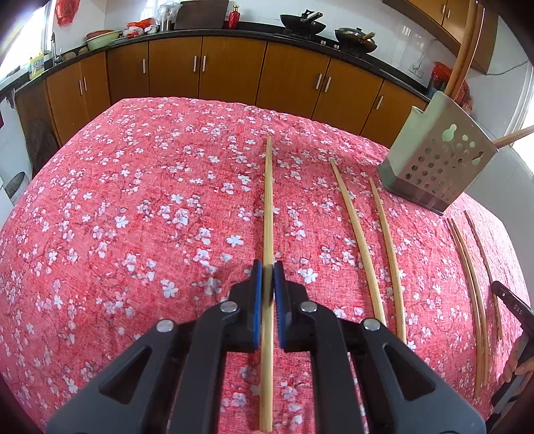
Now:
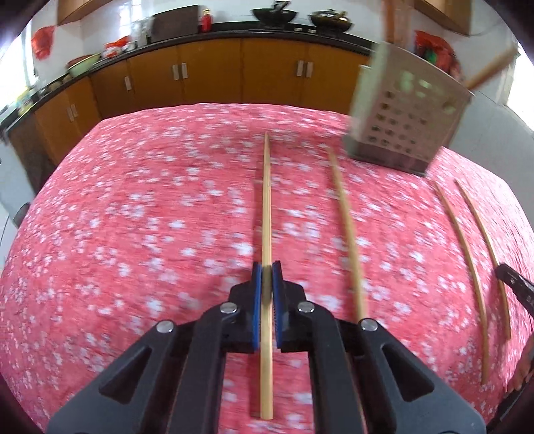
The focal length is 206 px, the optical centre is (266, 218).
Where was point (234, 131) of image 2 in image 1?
[279, 141]
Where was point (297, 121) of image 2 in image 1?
[338, 144]
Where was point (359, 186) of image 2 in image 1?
[396, 220]
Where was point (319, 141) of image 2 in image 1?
[360, 169]
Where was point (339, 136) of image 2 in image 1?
[375, 165]
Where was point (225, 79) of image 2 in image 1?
[242, 79]
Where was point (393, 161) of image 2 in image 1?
[420, 198]
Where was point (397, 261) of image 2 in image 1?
[424, 292]
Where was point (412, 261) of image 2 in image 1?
[434, 292]
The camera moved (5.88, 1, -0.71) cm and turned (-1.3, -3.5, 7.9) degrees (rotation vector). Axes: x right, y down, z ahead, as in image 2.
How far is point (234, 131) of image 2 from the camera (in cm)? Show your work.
In image 1: (279, 141)
Lens distortion: too large to triangulate
Depth by eye: about 24.3 cm
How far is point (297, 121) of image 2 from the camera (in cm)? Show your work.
In image 1: (338, 144)
Lens distortion: too large to triangulate
Depth by eye: about 26.9 cm
